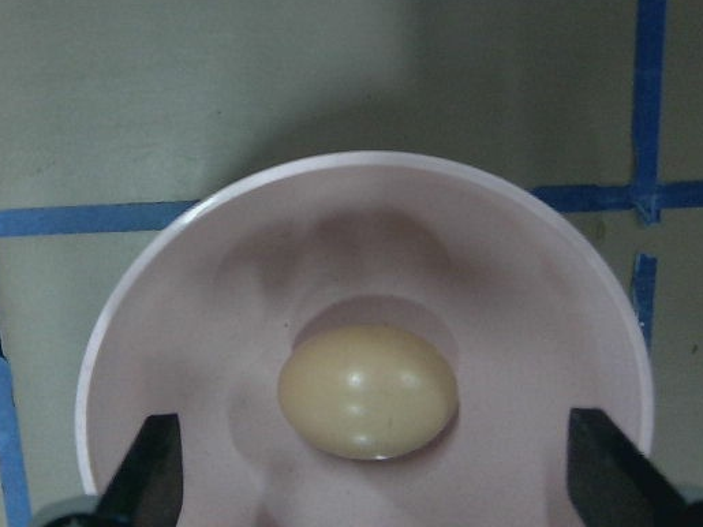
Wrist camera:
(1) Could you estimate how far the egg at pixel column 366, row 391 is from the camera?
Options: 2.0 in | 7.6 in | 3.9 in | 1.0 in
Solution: 7.6 in
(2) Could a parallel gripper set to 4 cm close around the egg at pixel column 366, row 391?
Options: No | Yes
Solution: No
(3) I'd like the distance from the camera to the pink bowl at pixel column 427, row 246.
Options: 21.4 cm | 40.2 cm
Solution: 21.4 cm
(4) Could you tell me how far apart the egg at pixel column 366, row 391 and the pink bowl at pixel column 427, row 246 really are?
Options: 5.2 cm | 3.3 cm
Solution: 5.2 cm
